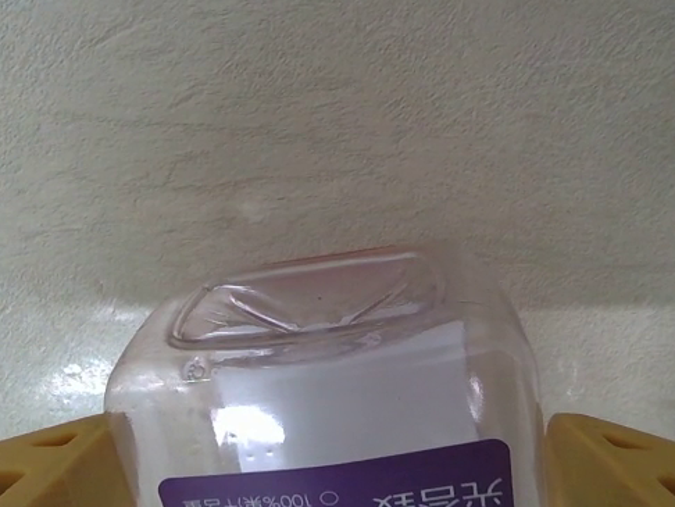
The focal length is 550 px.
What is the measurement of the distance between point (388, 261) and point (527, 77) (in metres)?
0.044

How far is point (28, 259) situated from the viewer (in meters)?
0.114

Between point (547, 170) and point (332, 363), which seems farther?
point (547, 170)

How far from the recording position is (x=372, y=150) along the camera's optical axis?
0.106m

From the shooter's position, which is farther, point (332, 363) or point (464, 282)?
point (464, 282)

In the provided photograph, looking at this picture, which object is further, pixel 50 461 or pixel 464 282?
pixel 464 282

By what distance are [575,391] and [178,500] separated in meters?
0.088

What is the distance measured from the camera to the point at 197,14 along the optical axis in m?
0.098

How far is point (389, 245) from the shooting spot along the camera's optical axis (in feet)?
0.367

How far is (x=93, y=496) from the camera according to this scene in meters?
0.080

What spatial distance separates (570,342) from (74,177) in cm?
10.9

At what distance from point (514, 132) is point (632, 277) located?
0.040 meters

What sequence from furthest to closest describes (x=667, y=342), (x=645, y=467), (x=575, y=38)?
1. (x=667, y=342)
2. (x=575, y=38)
3. (x=645, y=467)

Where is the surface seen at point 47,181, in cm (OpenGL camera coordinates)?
(-5.8, 1.5, -10.9)

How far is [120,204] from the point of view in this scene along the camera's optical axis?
11.0 cm

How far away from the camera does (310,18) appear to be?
0.321 feet

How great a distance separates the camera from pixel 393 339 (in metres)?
0.079

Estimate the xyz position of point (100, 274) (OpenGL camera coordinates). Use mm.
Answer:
(-50, -4, -115)

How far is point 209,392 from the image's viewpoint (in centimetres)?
7.8

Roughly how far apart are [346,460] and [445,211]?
0.175 feet

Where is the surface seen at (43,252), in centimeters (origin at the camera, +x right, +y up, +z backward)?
(-6.2, 0.0, -11.4)

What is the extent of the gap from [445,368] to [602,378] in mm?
64

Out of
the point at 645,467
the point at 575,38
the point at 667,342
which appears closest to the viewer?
the point at 645,467
